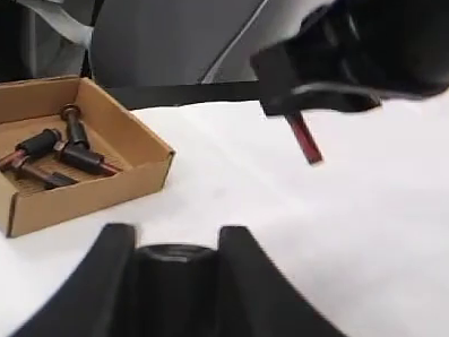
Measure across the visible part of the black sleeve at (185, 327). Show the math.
True size ≈ 1.5 cm
Edge pixels: (135, 327), (217, 327)
Apparent size = 217 − 135 = 82 px
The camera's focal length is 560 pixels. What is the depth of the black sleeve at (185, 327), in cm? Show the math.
Depth = focal length × true size ÷ apparent size = 560 × 1.5 ÷ 82 = 10.2 cm
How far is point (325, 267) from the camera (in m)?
0.450
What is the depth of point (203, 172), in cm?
53.6
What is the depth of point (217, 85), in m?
0.742
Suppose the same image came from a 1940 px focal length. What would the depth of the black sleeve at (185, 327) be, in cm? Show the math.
Depth = focal length × true size ÷ apparent size = 1940 × 1.5 ÷ 82 = 35.5 cm
